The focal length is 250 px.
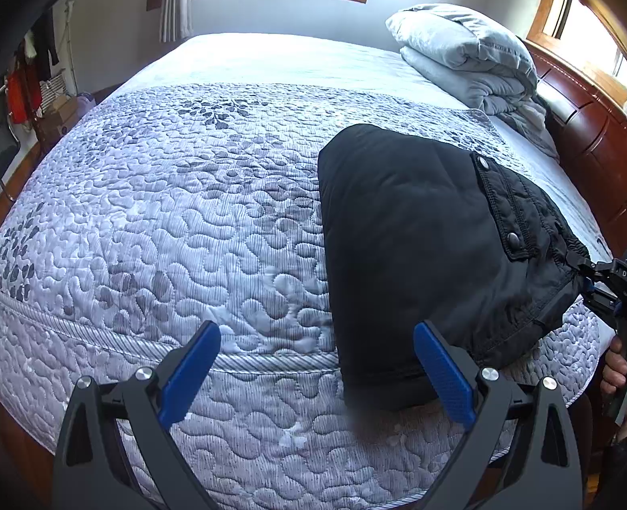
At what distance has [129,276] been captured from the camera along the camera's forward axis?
0.572ft

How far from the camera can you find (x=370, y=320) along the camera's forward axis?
149mm

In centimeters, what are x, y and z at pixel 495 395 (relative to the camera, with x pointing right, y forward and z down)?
(5.8, 5.2, 4.4)

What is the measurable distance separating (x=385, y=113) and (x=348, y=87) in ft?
0.585

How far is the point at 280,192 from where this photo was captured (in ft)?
0.855

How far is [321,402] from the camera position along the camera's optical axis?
16.1 centimetres

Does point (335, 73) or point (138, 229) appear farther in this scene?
point (335, 73)

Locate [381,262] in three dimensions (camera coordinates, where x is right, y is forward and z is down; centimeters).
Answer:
(4.5, 15.6, 0.5)

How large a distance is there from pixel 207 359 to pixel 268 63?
2.898ft

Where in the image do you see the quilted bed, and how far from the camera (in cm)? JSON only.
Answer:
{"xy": [175, 218], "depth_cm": 21.5}

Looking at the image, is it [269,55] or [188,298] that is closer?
[188,298]

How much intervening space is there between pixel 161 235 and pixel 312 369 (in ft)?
0.600

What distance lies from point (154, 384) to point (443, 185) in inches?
8.48

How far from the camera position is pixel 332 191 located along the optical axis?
8.23 inches

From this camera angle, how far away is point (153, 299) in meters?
0.170

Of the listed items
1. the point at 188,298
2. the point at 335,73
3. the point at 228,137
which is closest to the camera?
the point at 188,298

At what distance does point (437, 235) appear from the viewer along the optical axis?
0.499 feet

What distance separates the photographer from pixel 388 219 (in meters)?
0.163
